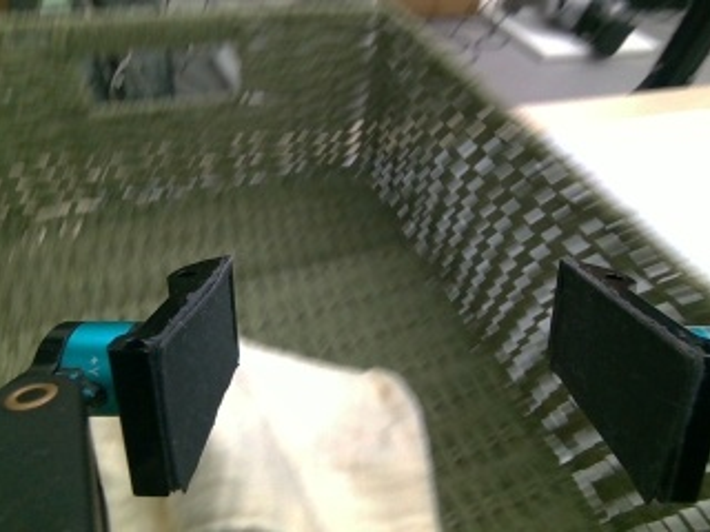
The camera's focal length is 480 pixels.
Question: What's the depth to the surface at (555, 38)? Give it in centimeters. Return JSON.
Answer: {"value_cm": 224.9}

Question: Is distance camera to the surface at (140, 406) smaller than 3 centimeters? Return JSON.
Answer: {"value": false}

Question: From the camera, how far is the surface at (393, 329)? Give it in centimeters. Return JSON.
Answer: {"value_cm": 26.5}

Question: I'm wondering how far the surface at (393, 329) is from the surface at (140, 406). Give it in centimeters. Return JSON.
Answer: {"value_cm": 20.5}

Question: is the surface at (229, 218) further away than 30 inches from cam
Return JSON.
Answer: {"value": false}

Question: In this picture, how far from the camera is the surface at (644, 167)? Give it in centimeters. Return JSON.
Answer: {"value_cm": 42.3}

